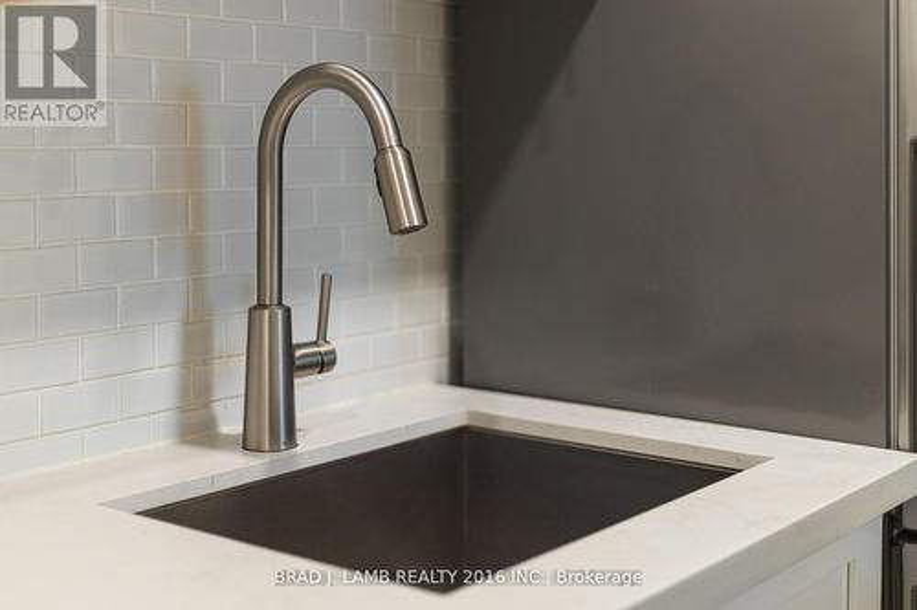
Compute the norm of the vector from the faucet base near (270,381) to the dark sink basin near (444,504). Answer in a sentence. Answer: My estimate is 0.3m.
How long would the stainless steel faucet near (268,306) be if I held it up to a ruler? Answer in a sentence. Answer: It comes to about 0.4m.
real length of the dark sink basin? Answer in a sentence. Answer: I'd say 0.6m.
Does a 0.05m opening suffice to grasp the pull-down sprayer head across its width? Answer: Yes.
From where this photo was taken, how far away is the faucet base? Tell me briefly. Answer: 1.9m or so.
